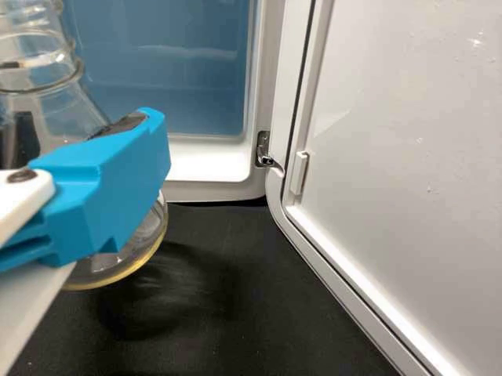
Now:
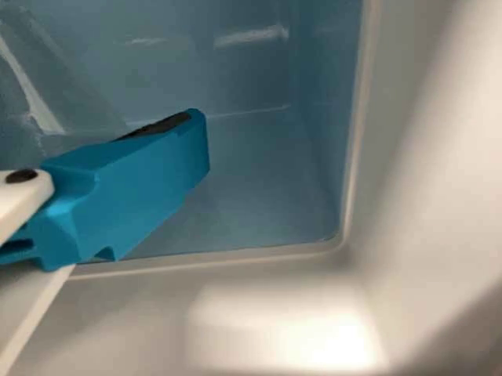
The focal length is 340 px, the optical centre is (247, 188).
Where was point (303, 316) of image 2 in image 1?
[220, 154]
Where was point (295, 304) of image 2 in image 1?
[218, 151]
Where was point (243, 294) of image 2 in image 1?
[196, 146]
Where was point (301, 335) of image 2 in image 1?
[218, 158]
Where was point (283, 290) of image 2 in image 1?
[214, 147]
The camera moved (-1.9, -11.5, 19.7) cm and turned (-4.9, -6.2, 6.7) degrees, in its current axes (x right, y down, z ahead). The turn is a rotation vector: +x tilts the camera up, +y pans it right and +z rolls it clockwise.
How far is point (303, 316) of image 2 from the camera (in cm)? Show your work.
Match in image 1: (220, 154)
Lens distortion: small
Corrected for the turn = (220, 154) rotated by (4.9, 6.2, -6.7) degrees = (251, 126)
Parallax in y = 126 - 316 = -190 px
Pixels from centre = 126 - 188 = -62 px
Depth = (focal length * move down - pixels from centre * move ahead) / parallax = (340 * (-11.5) - (-62) * 19.7) / (-190) = (-3910 - (-1221.4)) / (-190) = -2688.6 / (-190) = 14.2 cm
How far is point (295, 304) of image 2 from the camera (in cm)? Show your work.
Match in image 1: (218, 151)
Lens distortion: small
Corrected for the turn = (218, 151) rotated by (4.9, 6.2, -6.7) degrees = (249, 123)
Parallax in y = 123 - 304 = -181 px
Pixels from centre = 123 - 188 = -65 px
Depth = (focal length * move down - pixels from centre * move ahead) / parallax = (340 * (-11.5) - (-65) * 19.7) / (-181) = (-3910 - (-1280.5)) / (-181) = -2629.5 / (-181) = 14.5 cm
